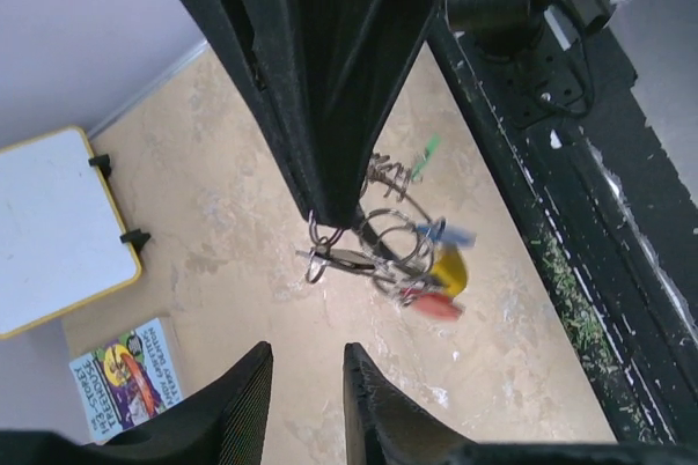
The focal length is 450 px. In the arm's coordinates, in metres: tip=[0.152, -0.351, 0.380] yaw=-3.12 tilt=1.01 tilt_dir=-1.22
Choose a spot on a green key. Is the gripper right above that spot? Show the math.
Green key: pixel (425, 154)
Spot straight below the gripper: (480, 334)
Offset right in the image: about -0.052 m
Offset up in the image: about 0.201 m
Image right, in the arm's axes = (cos(yaw), sin(yaw)) = (cos(-3.12), sin(-3.12)) = (-1.000, -0.022)
Image up, in the arm's axes = (-sin(yaw), cos(yaw)) = (0.022, -1.000)
Move = offset right * image right + offset up * image up = -0.052 * (-1.000, -0.022) + 0.201 * (0.022, -1.000) = (0.056, -0.200) m
Goal = tip + move = (0.152, -0.351) + (0.056, -0.200) = (0.208, -0.551) m
Length of the move = sqrt(0.056^2 + (-0.200)^2) = 0.208 m
Lined up (within 0.02 m)? 0.208 >= 0.02, so no
